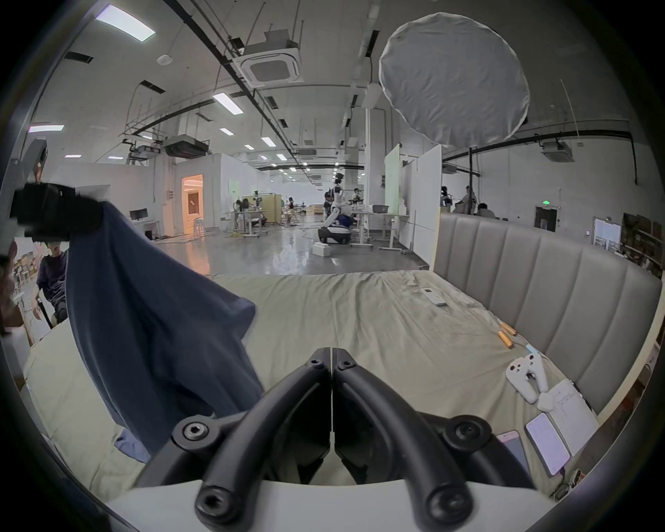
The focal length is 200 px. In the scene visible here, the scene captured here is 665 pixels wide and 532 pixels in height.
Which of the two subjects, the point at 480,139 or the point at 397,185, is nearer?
the point at 480,139

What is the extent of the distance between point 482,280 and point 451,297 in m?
0.15

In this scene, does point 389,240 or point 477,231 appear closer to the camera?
point 477,231

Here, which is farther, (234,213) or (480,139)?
(234,213)

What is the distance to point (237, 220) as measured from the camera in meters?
6.06

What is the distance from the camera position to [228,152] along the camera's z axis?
622.0 centimetres

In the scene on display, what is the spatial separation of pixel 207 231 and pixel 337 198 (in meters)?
5.12

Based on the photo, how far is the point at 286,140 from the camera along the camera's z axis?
6.74 metres

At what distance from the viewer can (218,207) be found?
19.605ft

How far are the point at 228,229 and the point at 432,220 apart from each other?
6246 mm

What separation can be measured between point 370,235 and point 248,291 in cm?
476.9

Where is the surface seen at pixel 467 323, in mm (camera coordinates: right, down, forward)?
(454, 193, 548)

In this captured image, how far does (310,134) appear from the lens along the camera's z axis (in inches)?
265.38

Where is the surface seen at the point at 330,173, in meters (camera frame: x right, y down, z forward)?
(-0.086, -3.420, 6.720)

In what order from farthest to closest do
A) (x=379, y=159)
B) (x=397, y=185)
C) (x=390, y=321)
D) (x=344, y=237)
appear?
(x=379, y=159) → (x=344, y=237) → (x=397, y=185) → (x=390, y=321)

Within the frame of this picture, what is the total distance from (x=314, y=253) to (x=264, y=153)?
594.1 cm

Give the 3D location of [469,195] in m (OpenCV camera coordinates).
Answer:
(0.962, -0.498, 1.108)

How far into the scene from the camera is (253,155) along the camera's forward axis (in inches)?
263.68

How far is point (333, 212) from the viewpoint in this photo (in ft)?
13.25

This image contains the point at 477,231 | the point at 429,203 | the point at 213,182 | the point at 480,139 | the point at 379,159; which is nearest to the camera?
the point at 477,231

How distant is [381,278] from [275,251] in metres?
3.04

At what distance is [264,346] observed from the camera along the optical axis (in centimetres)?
47.4

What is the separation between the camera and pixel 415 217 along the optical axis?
317.9 centimetres
